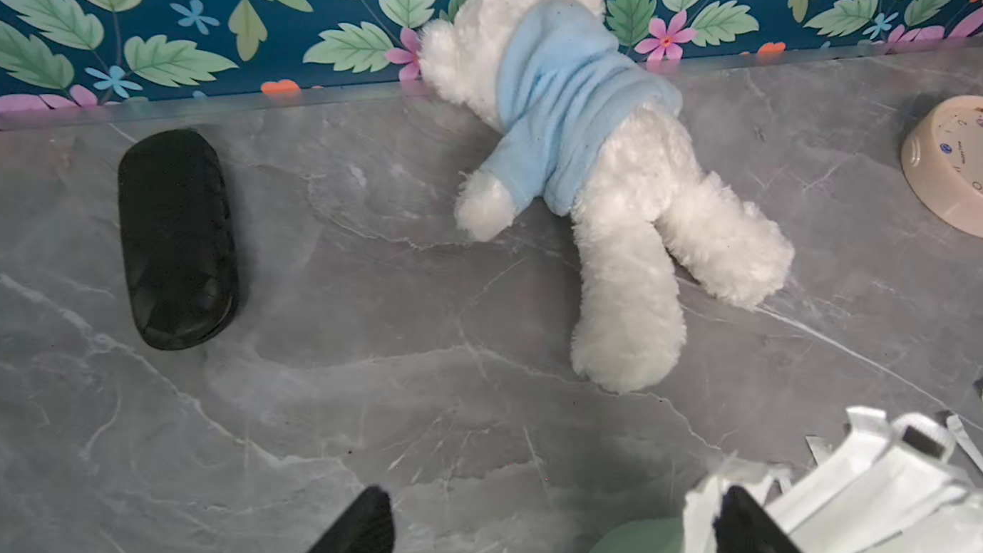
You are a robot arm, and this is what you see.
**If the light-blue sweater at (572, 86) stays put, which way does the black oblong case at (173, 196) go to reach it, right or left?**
right

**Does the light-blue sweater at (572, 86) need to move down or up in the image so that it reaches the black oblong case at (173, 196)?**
down

